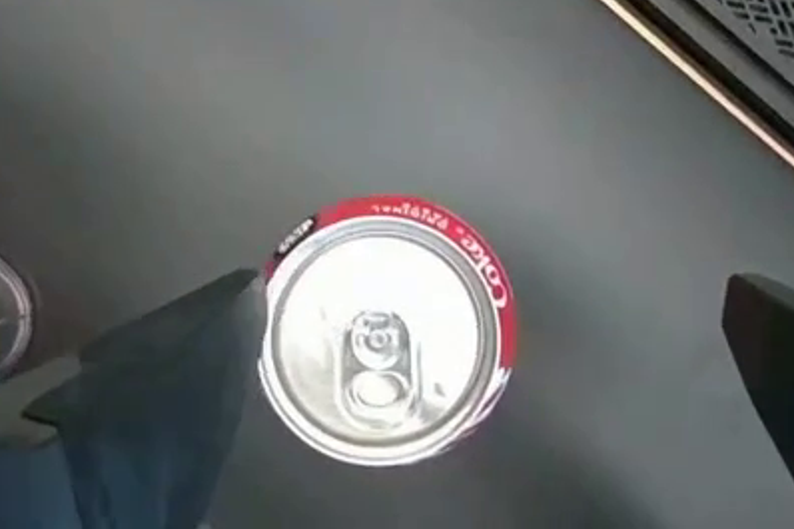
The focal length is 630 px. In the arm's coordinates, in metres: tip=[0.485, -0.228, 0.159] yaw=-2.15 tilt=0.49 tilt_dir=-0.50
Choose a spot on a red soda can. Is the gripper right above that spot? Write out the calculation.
Red soda can: at (384, 328)
Spot straight below the gripper: (491, 281)
Gap right in the image ≈ -0.022 m
Gap up in the image ≈ -0.010 m
Image right, in the arm's axes = (cos(yaw), sin(yaw)) = (cos(-2.15), sin(-2.15)) = (-0.547, -0.837)
Image up, in the arm's axes = (-sin(yaw), cos(yaw)) = (0.837, -0.547)
Move = gap right × image right + gap up × image up = -0.022 × (-0.547, -0.837) + (-0.010) × (0.837, -0.547) = (0.004, 0.024) m
Target = tip + move = (0.485, -0.228) + (0.004, 0.024) = (0.489, -0.204) m
Length of the move = √(0.004² + 0.024²) = 0.024 m
Lined up (within 0.02 m)? 0.024 ≥ 0.02, so no
